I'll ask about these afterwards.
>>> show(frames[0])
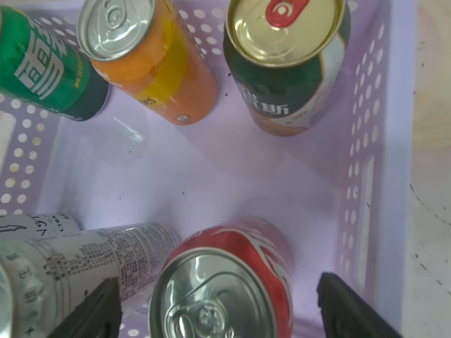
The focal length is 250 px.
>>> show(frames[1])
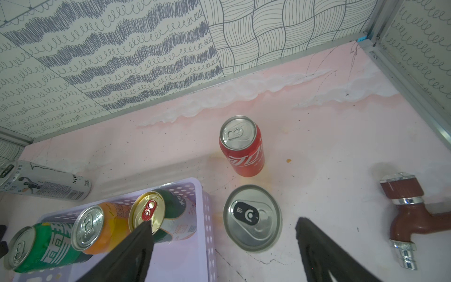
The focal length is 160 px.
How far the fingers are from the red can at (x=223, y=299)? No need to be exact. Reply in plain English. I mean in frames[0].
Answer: My estimate: 5 millimeters.
